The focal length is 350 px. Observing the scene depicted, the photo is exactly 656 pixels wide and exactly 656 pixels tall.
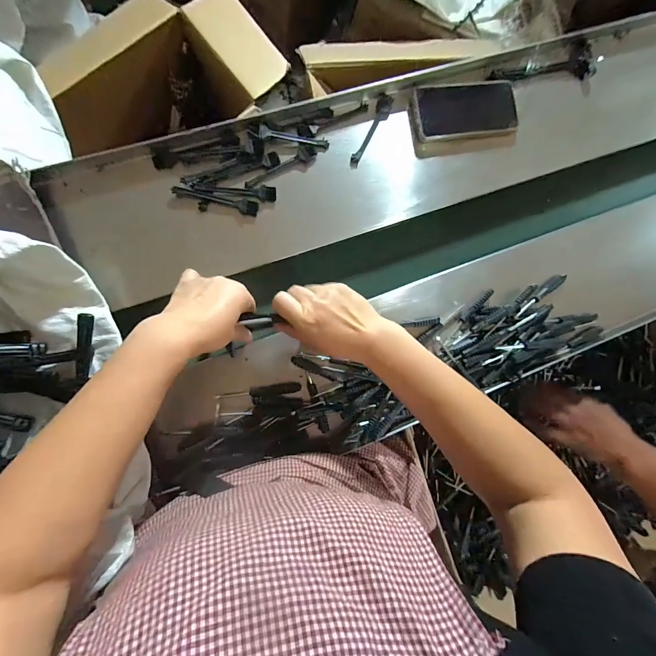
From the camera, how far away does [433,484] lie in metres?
0.621

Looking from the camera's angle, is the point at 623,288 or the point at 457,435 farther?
the point at 623,288

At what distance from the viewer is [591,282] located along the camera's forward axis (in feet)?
2.837

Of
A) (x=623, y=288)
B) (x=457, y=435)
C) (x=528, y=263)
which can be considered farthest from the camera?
(x=528, y=263)

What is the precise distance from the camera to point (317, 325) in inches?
14.70

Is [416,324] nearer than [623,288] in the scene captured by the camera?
Yes

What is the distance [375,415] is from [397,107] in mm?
447

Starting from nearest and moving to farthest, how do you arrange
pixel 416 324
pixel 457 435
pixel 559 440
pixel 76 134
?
pixel 457 435 < pixel 416 324 < pixel 559 440 < pixel 76 134

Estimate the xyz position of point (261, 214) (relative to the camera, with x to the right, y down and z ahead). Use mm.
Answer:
(-93, -156, 477)

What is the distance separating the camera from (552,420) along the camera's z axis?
1.948ft

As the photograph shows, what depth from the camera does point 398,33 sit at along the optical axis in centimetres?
93.6

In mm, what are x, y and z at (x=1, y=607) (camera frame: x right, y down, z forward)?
(-195, 167, 203)

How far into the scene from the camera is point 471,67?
519mm

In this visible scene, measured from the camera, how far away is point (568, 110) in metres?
0.566

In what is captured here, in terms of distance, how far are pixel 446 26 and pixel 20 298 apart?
108.2 cm

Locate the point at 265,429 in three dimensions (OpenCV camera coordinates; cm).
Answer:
(-8.4, 13.4, 45.7)

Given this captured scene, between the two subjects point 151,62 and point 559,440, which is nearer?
point 559,440

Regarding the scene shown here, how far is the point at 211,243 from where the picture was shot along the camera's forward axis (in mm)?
474

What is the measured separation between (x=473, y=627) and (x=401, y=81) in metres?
0.601

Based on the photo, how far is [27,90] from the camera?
0.648 m

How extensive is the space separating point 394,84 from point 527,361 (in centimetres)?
44.5

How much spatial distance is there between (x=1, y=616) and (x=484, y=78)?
769 millimetres

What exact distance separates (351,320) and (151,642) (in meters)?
0.294
